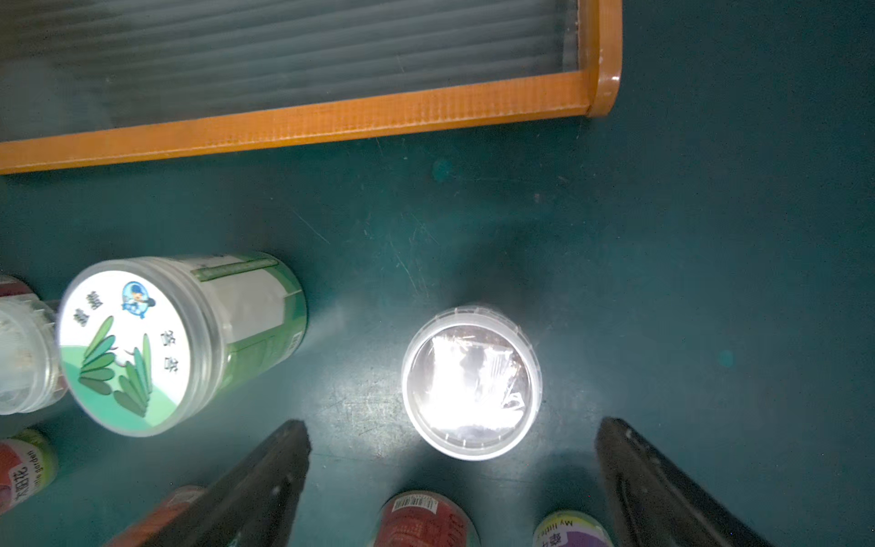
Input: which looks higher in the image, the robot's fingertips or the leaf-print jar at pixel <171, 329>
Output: The leaf-print jar at pixel <171, 329>
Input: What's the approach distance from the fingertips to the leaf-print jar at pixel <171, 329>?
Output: 5.5cm
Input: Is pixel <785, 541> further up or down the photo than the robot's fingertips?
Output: Down
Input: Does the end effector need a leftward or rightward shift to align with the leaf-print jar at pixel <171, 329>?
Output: Left
